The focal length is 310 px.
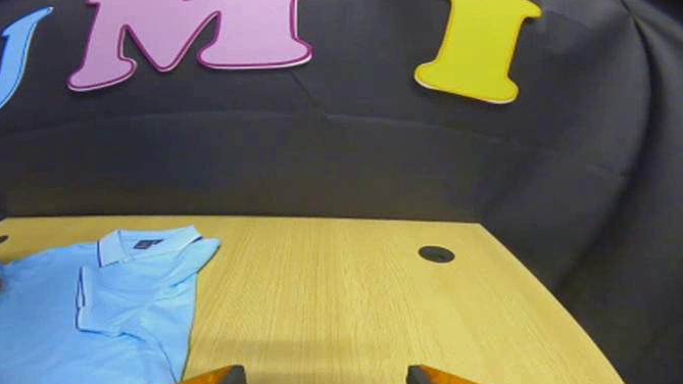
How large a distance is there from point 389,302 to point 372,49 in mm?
393

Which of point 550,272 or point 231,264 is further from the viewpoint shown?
point 550,272

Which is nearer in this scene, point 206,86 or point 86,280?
point 86,280

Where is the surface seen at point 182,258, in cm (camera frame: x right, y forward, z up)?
(-22.6, 38.7, -9.7)

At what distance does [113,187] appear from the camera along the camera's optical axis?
50.8 cm

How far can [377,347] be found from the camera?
254mm

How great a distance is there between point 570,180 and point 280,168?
0.582 metres

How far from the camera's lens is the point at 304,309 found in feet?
1.010

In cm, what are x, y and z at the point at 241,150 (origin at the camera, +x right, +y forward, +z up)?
(-16.5, 50.0, 8.5)

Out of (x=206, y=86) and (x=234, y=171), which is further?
(x=234, y=171)

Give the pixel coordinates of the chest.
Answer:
(33,338)

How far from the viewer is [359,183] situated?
1.814ft

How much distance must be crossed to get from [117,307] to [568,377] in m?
0.519

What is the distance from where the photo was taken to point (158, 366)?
0.640 ft

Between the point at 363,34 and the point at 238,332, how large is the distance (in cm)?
46.1

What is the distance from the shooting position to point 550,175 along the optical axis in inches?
20.10

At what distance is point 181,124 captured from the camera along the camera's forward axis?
451mm

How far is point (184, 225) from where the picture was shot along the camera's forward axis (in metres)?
0.525
